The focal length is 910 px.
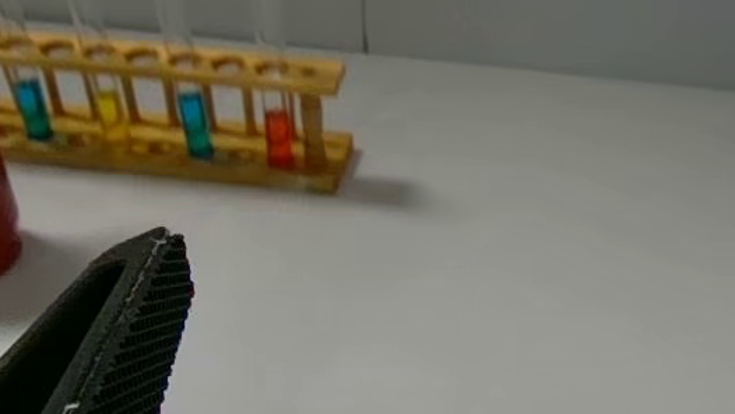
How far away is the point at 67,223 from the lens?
2.056ft

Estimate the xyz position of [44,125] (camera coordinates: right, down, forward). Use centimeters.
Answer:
(-22.8, -5.6, 67.8)

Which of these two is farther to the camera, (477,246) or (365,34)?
(365,34)

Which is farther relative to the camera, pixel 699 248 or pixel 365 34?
pixel 365 34

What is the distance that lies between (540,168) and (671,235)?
114mm

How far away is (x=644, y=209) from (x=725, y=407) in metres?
0.188

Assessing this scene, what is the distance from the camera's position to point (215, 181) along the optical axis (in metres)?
0.662

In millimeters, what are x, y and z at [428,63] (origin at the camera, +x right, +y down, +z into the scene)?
(55, -123, 806)

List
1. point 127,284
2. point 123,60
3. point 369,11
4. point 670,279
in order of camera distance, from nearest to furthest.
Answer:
point 127,284 → point 670,279 → point 123,60 → point 369,11

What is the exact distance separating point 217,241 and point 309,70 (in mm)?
127

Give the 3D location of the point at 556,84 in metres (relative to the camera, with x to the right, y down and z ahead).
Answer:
(0.163, -0.104, 0.778)

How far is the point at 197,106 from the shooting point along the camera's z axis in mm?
643

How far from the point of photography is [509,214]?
0.629 meters

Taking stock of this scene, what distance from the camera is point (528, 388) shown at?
0.496 metres

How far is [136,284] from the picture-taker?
110 mm

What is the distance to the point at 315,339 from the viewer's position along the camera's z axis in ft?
1.746

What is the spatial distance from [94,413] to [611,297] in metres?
0.499

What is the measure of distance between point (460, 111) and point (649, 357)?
29.4cm

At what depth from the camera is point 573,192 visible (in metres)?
0.651

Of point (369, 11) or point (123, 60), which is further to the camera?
point (369, 11)

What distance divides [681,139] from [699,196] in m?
0.079

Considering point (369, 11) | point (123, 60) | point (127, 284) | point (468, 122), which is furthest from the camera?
point (369, 11)

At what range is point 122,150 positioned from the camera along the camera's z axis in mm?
672
